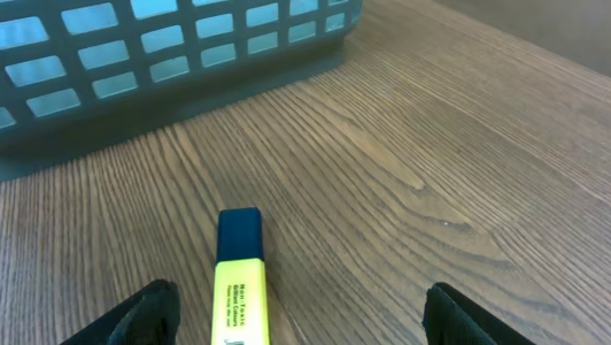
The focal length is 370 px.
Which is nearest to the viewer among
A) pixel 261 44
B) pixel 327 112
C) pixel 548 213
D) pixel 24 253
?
pixel 24 253

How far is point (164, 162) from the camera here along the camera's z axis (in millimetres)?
261

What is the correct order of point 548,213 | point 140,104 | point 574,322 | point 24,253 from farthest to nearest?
1. point 140,104
2. point 548,213
3. point 24,253
4. point 574,322

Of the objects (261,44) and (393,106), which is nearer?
(261,44)

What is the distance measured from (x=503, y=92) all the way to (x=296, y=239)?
24.0cm

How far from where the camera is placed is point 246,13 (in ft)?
0.834

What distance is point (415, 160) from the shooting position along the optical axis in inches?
10.42

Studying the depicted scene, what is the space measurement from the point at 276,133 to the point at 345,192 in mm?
77

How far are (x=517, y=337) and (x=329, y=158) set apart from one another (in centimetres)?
20.6

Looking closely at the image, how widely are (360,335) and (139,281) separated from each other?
0.116m

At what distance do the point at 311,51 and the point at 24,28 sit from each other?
203 millimetres

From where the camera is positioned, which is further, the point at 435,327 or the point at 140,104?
the point at 140,104

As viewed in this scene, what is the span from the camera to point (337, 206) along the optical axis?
0.234 m

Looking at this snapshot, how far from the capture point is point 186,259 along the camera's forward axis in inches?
8.13

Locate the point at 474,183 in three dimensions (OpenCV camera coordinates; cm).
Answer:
(11.3, 0.7, 24.9)

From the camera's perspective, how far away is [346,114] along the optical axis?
0.995 ft

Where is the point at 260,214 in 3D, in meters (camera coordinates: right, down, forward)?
(-0.026, 0.024, 0.212)

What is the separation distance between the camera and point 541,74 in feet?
1.155

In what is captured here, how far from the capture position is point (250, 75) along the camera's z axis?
0.300m

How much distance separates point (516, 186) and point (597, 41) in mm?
233

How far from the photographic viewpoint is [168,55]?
0.242 m

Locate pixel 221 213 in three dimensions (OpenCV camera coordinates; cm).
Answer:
(-4.7, 2.3, 20.7)

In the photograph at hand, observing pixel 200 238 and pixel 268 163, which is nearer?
pixel 200 238
